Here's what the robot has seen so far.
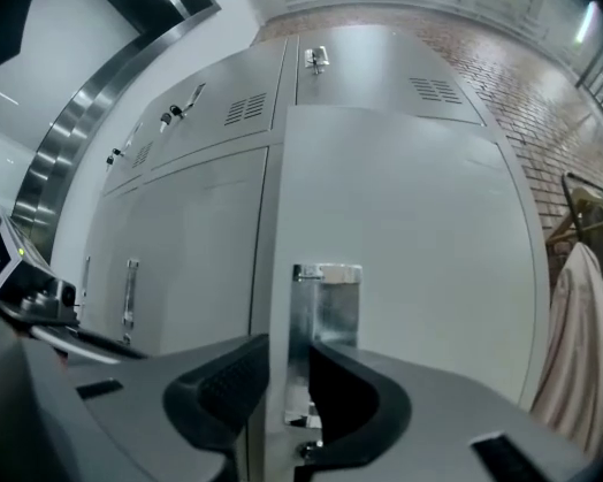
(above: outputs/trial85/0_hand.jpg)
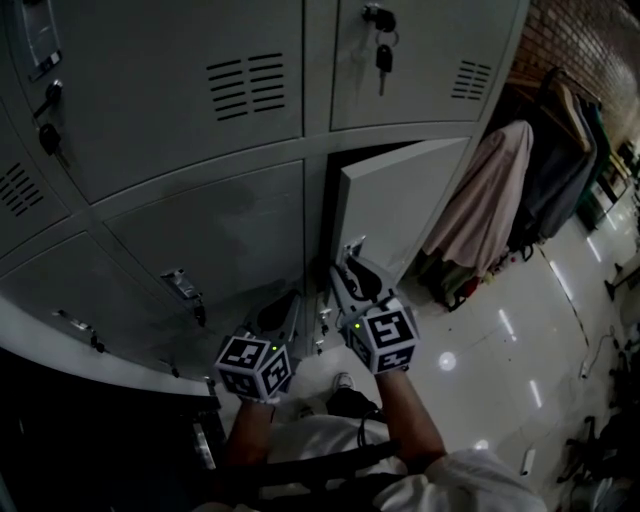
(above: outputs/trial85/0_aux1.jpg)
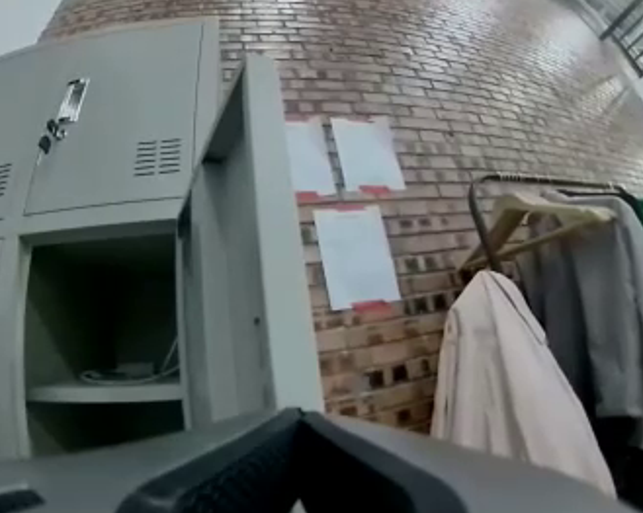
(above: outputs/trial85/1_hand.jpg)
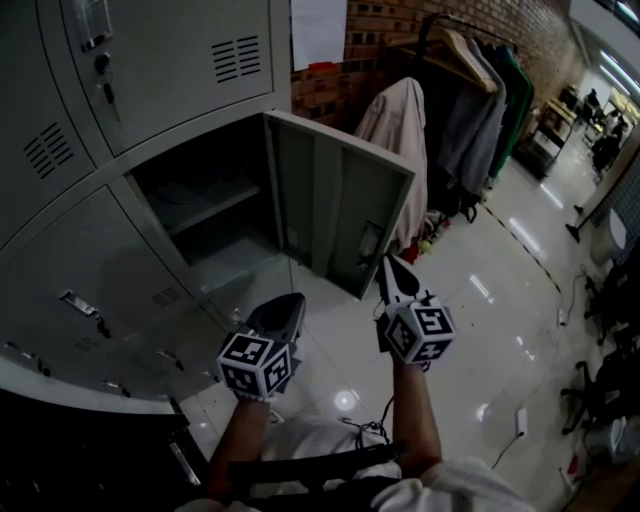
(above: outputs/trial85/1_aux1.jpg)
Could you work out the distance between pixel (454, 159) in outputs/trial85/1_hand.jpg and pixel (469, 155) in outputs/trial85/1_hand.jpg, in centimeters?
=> 9.2 centimetres
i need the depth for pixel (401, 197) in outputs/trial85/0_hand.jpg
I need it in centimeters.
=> 14.7 centimetres
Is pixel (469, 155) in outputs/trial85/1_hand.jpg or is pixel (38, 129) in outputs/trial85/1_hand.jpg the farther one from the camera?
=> pixel (469, 155) in outputs/trial85/1_hand.jpg
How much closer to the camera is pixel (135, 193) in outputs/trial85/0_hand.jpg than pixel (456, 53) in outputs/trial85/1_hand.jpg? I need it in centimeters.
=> 105.2 centimetres
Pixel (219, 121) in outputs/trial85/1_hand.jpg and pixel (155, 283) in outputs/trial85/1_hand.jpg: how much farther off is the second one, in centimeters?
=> 42.0 centimetres
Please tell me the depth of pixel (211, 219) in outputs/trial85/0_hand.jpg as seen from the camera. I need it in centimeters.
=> 18.4 centimetres
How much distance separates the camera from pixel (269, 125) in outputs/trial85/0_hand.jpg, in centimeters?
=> 20.4 centimetres
